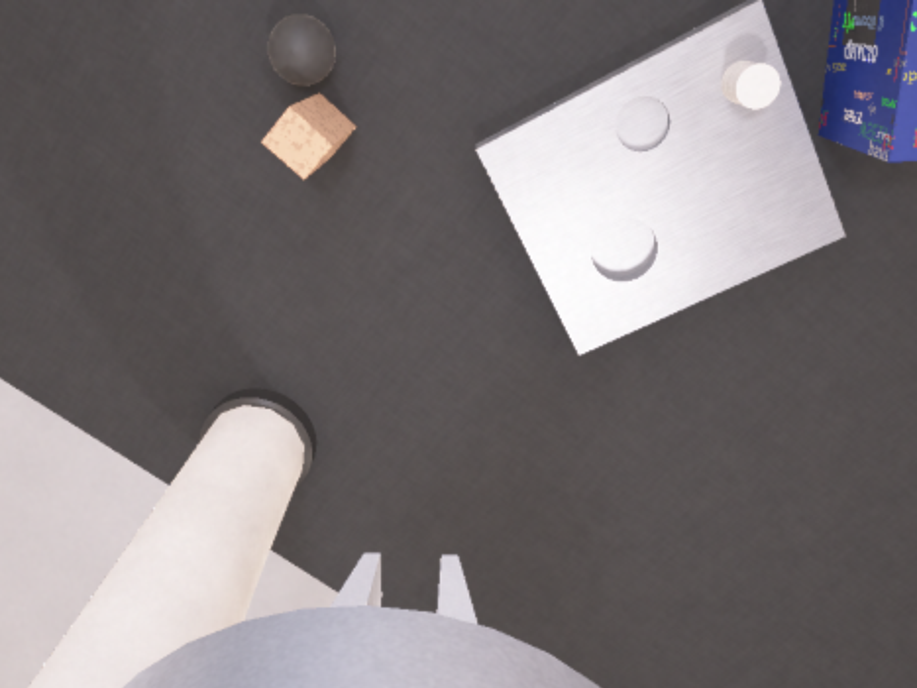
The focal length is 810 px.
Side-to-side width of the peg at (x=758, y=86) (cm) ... 2.5 centimeters
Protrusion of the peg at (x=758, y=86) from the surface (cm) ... 3.4 centimeters
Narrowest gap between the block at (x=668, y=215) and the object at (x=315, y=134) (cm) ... 8.3 centimeters
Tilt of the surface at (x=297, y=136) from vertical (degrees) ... 90 deg
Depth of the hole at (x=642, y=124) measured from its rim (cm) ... 0.8 centimeters
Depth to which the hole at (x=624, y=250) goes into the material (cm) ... 1.4 centimeters
